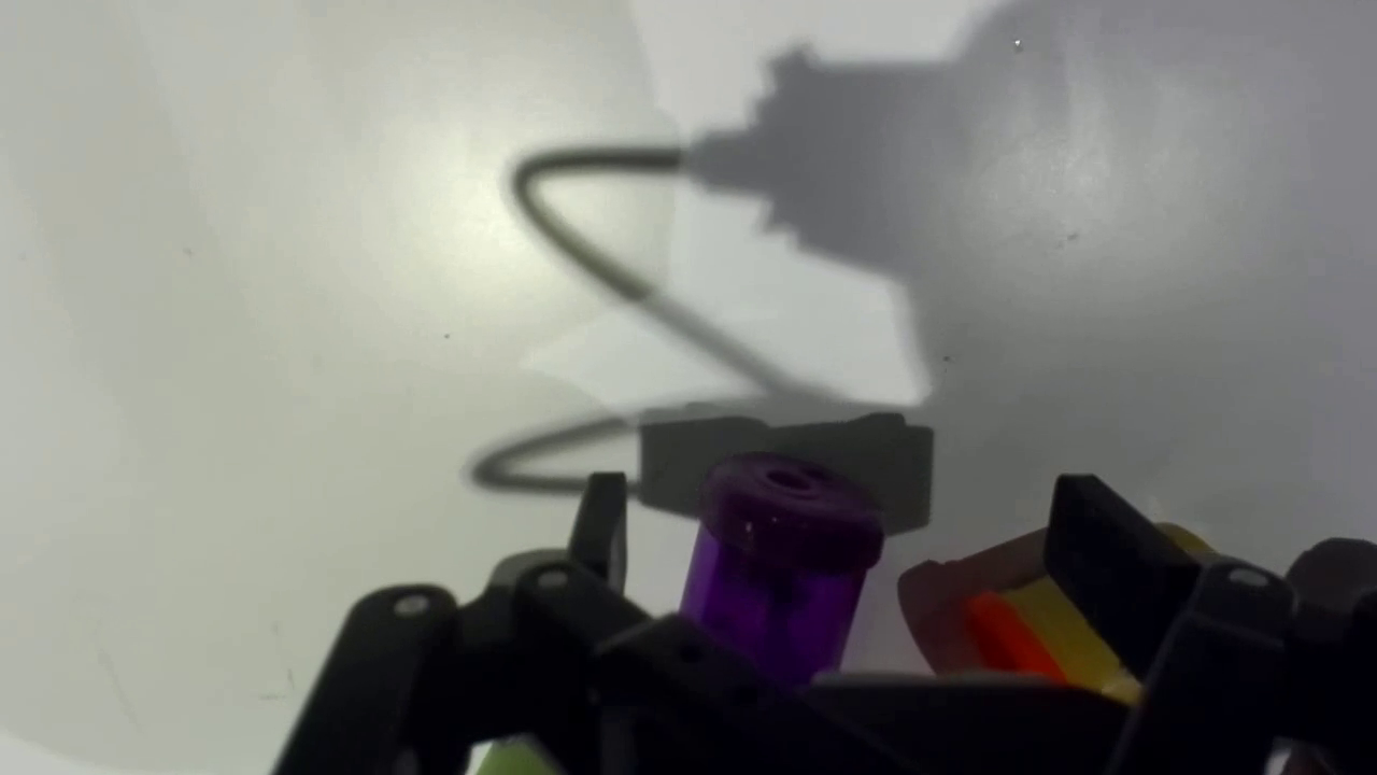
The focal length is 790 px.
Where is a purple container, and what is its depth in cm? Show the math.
Position in the image: (791, 536)
Endpoints: (698, 536), (859, 596)
Apparent size = sqrt((859 - 698)^2 + (596 - 536)^2) = 172 px
Physical size: about 4.2 cm
Depth = focal length * physical size / apparent size = 790 * 4.2 / 172 = 19.3 cm
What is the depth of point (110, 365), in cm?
21.6
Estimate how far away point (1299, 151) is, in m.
0.193
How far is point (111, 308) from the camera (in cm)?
21.3
